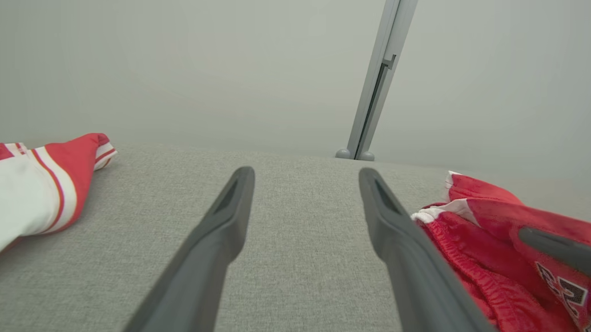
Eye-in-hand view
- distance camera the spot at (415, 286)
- Around 63 millimeters.
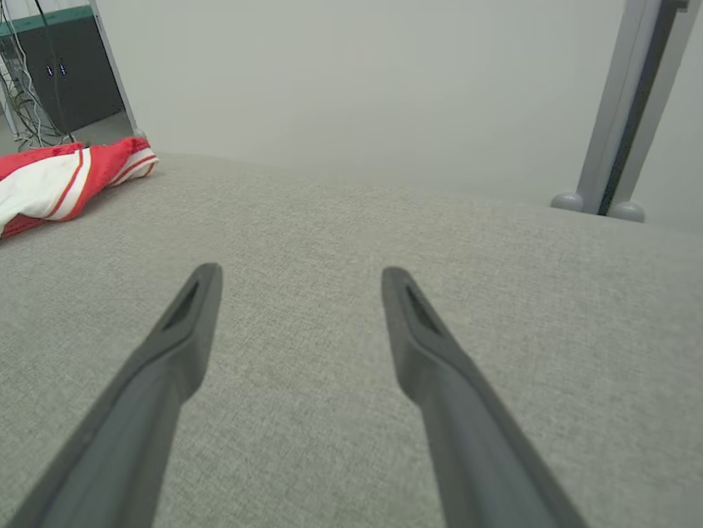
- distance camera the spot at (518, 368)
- Around 198 millimeters.
